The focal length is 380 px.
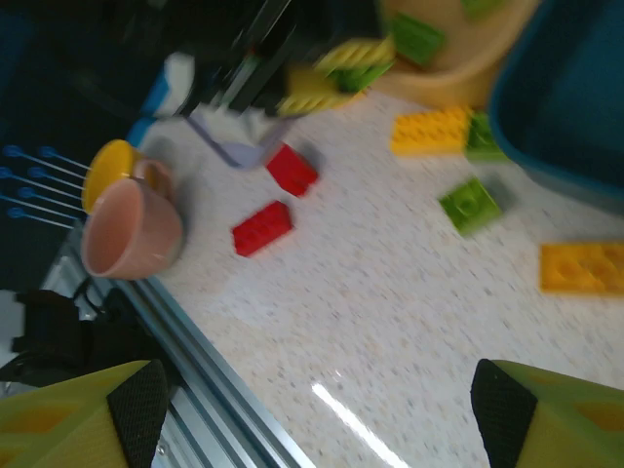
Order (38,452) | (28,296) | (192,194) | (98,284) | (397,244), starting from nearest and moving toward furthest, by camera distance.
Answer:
(38,452)
(397,244)
(28,296)
(192,194)
(98,284)

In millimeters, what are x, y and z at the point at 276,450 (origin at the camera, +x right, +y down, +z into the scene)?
(-32, 185, 329)

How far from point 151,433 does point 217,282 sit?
344 millimetres

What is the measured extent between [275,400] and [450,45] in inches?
13.78

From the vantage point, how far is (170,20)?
16.0 cm

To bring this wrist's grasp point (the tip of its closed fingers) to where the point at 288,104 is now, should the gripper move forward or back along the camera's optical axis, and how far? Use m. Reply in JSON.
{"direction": "forward", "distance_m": 0.134}

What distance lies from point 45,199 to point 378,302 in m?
0.597

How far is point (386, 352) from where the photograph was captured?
296 millimetres

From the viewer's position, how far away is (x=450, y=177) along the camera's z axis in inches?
11.96

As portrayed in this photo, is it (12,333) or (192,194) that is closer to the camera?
(12,333)

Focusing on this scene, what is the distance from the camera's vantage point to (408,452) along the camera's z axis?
0.878ft

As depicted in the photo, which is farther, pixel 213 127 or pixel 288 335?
pixel 213 127

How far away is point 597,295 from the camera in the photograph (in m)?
0.216

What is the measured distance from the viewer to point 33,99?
0.559 m

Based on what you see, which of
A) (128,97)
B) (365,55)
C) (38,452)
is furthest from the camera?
(128,97)

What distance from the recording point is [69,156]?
62.2 cm

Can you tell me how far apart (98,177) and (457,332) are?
52.0 centimetres

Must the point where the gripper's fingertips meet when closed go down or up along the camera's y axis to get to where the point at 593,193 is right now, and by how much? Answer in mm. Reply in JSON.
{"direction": "up", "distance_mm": 58}

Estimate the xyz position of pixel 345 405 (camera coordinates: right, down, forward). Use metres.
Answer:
(0.026, 0.133, 0.303)

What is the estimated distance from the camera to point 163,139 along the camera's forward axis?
57.2 cm

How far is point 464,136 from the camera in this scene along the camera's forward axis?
0.284 metres

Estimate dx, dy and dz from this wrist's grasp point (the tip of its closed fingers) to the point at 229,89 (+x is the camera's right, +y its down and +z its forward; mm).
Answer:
(-46, -113, 108)

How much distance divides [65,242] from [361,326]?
23.60 inches

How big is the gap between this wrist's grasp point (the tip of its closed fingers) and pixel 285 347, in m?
0.267

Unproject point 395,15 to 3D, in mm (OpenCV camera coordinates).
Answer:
(78, -213, 361)

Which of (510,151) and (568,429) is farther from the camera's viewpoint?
(510,151)

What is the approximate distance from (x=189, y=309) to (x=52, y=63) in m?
0.434
